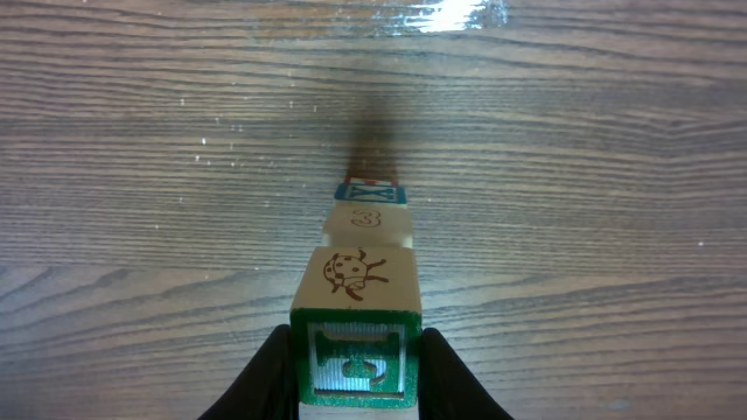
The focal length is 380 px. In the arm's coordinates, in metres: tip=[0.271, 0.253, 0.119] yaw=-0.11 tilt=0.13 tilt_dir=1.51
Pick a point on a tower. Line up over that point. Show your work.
Tower: pixel (355, 280)
Spot straight below the gripper: (369, 347)
Gap right in the picture ≈ -0.004 m
Gap up in the picture ≈ 0.017 m
Picture right, in the arm's axes = (cos(yaw), sin(yaw)) = (cos(-0.11), sin(-0.11)) = (0.994, -0.110)
Picture up, in the arm's axes = (-sin(yaw), cos(yaw)) = (0.110, 0.994)
Move = gap right · picture right + gap up · picture up = -0.004 · (0.994, -0.110) + 0.017 · (0.110, 0.994) = (-0.002, 0.017) m
Goal = tip + move = (0.271, 0.253) + (-0.002, 0.017) = (0.269, 0.270) m
Length of the move = √((-0.002)² + 0.017²) = 0.017 m
Lined up to begin with (within 0.02 m)? 0.017 < 0.02, so yes
